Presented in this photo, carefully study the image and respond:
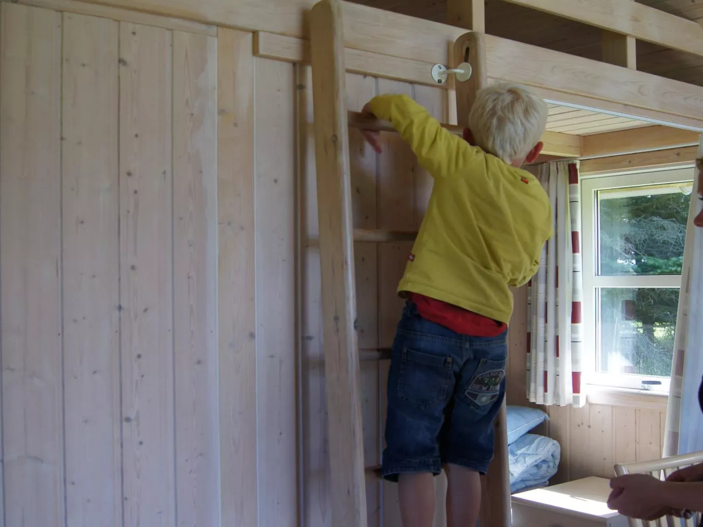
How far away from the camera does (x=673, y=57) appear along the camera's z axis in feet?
11.6

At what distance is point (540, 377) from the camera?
455 cm

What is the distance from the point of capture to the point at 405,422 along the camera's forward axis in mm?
1667

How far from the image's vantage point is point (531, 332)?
4632 millimetres

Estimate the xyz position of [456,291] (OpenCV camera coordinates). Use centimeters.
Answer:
(25, 7, 167)

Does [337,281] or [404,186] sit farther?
[404,186]

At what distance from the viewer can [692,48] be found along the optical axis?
320 cm

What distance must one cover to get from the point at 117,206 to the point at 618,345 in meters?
3.80

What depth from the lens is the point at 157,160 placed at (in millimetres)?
1647

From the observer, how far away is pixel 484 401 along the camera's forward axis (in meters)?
1.74

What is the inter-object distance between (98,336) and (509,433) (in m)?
3.33

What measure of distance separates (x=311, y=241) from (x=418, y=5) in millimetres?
1835

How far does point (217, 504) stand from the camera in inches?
67.0

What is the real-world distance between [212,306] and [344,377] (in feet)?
1.21

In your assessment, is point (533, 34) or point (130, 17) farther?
point (533, 34)

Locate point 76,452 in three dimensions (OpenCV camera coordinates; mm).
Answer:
(-603, 414, 1519)

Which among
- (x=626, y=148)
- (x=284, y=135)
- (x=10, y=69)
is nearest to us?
(x=10, y=69)

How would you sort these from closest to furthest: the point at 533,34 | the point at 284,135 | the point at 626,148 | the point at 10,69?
the point at 10,69 → the point at 284,135 → the point at 533,34 → the point at 626,148

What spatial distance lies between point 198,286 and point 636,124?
3342 mm

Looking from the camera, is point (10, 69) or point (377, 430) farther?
point (377, 430)

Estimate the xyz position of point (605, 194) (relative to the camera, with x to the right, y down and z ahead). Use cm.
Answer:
(168, -46, 461)

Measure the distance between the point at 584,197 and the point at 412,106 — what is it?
3.27 meters

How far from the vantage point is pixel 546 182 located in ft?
15.1
